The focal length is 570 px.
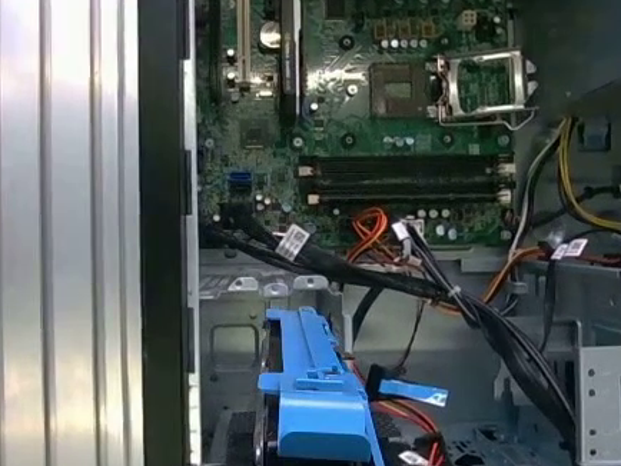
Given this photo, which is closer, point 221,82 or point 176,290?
point 176,290

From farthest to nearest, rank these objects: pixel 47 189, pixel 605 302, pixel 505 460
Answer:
1. pixel 47 189
2. pixel 505 460
3. pixel 605 302

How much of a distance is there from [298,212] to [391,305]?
4.12 inches

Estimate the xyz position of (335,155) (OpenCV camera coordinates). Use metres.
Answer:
(0.018, -0.059, 0.429)

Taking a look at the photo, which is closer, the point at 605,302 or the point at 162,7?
the point at 162,7

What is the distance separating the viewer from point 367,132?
1.416 ft

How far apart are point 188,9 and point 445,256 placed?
272mm

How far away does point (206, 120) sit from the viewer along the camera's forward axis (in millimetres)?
420

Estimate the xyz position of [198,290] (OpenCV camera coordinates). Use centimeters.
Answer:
(-5.5, 2.8, 27.4)

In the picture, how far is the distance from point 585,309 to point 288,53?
23.9 centimetres

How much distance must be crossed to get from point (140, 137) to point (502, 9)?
315mm

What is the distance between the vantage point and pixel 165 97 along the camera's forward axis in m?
0.26

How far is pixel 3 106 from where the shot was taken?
0.42m

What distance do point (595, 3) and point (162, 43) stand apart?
10.04 inches

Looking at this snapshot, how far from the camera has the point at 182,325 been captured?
26.7cm

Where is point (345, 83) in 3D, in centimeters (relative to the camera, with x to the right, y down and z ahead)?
(2.6, -11.3, 43.0)

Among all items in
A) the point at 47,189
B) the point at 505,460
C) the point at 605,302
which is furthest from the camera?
the point at 47,189

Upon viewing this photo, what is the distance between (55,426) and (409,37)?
0.41 m

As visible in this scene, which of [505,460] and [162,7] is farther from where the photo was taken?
[505,460]

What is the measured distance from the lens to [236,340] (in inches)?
17.20

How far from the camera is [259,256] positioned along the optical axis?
36.6 cm

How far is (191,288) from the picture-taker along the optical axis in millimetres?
272

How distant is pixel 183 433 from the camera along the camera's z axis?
269mm
